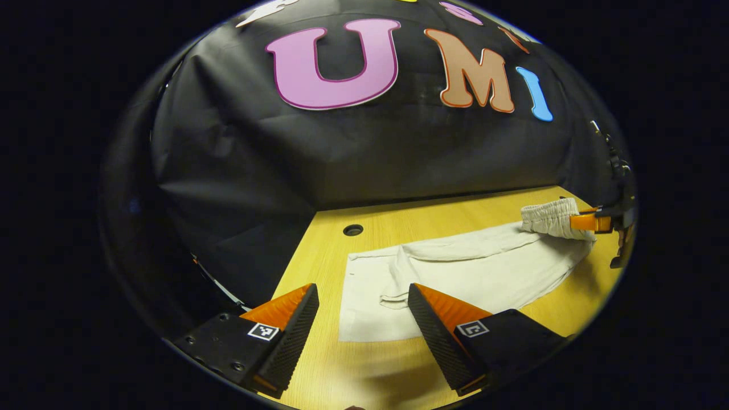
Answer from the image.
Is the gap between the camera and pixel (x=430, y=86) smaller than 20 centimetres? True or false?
false

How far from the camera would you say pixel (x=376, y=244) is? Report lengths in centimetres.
38.7 centimetres or so.

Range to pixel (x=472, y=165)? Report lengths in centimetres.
44.5 centimetres from the camera.

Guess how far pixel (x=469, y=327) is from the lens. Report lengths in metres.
0.061 metres.

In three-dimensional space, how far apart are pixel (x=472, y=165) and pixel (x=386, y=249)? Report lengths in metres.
It's about 0.365 metres.

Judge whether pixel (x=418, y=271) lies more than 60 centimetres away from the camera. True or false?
false

